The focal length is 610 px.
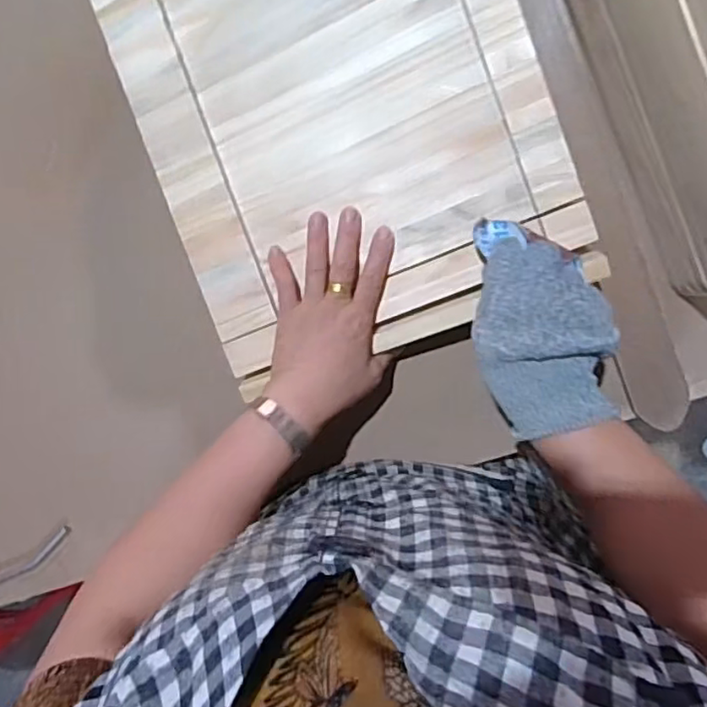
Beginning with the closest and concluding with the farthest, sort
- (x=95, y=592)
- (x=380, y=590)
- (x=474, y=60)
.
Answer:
(x=380, y=590) → (x=95, y=592) → (x=474, y=60)

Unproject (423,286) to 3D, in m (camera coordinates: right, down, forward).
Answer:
(0.054, -0.054, 0.501)

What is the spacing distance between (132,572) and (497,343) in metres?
0.28

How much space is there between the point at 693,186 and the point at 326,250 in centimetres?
26.4

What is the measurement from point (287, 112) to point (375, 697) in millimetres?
426

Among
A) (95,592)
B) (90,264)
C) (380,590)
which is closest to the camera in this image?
(380,590)

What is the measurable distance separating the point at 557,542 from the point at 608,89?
351 mm

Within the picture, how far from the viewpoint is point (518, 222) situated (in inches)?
18.70

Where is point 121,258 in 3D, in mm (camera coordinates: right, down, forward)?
(-222, -90, 560)

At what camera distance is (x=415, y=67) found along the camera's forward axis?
47.3 centimetres

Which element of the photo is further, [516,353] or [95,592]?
[516,353]

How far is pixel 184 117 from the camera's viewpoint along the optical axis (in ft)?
1.61

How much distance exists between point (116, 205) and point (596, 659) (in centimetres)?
51.2

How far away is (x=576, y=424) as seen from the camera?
16.29 inches

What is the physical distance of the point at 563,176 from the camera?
1.505ft

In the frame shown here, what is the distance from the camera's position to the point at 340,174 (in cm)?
49.4

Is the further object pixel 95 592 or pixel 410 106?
pixel 410 106

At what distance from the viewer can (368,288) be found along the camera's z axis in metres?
0.48

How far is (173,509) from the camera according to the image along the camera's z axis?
0.40 metres

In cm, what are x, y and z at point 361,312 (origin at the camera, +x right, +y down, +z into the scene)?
(0.3, -3.3, 48.3)

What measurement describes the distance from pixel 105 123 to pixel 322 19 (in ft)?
0.69

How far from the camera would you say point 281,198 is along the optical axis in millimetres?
498

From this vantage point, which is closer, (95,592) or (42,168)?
(95,592)
